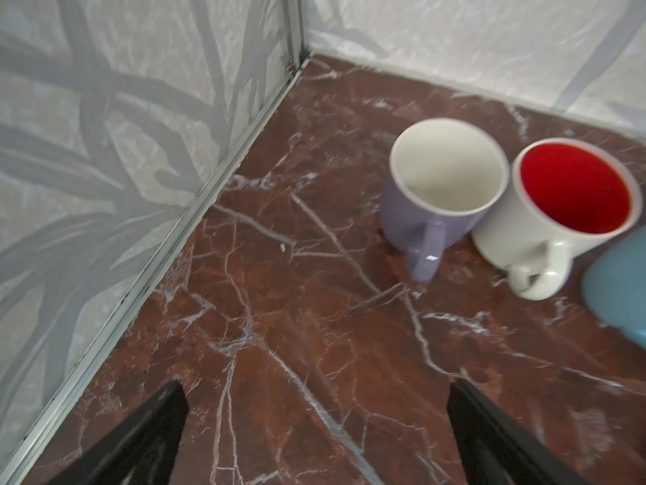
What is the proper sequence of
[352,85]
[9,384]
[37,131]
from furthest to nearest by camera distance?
[352,85]
[9,384]
[37,131]

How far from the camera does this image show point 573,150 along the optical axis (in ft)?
0.733

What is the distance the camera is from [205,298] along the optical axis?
261mm

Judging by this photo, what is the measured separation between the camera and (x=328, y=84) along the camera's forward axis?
0.382 meters

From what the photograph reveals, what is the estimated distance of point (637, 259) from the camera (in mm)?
200

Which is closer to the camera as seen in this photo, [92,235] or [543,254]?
[543,254]

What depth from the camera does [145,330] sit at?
24.9 cm

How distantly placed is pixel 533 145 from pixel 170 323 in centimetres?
34.4

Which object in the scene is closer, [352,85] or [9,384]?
[9,384]

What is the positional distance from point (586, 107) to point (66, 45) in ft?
1.835

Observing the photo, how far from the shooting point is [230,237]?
0.286 metres

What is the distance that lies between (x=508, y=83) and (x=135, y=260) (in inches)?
20.74

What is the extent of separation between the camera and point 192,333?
24.7 centimetres

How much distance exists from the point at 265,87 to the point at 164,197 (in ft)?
0.761

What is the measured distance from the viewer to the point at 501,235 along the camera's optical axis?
235mm

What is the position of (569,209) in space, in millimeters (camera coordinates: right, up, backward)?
(220, 28, -247)

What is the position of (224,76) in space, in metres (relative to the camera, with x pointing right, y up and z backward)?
(-0.126, 0.198, -0.344)

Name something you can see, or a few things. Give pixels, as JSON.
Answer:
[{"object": "lilac mug", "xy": [439, 197]}]
